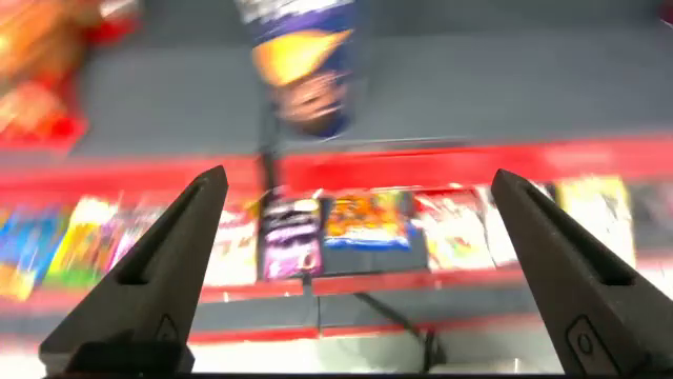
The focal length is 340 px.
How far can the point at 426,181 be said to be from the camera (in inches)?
12.19

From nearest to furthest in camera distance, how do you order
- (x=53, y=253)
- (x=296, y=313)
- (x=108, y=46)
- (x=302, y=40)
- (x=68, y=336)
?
(x=68, y=336), (x=302, y=40), (x=108, y=46), (x=53, y=253), (x=296, y=313)

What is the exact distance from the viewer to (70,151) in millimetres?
313

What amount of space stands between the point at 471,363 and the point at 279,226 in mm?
794

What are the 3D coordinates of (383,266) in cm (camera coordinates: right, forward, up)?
(9.4, 67.0, -13.8)

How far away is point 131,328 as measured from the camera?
0.221 feet

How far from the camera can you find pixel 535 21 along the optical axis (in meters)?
0.38

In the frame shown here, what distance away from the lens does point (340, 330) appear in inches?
40.52

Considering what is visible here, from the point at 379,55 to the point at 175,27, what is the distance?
23.0cm

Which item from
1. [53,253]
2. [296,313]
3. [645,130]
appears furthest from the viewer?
[296,313]

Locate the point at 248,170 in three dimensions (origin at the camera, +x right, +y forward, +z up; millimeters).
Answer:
(-76, 304, 23)

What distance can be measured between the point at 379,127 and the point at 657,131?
0.24m

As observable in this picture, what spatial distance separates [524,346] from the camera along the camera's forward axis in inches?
43.21

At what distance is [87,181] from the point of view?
1.032 ft

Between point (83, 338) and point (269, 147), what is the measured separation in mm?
248

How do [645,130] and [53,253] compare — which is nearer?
[645,130]

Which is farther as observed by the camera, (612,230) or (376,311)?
(376,311)

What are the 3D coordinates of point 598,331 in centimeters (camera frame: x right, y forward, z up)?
(5.6, 7.3, -2.9)

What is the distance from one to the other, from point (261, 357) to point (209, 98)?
3.154ft

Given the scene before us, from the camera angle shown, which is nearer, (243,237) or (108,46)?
(108,46)

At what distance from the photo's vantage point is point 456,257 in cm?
66.9

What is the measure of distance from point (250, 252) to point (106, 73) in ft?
1.33

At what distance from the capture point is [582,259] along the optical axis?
0.08 m
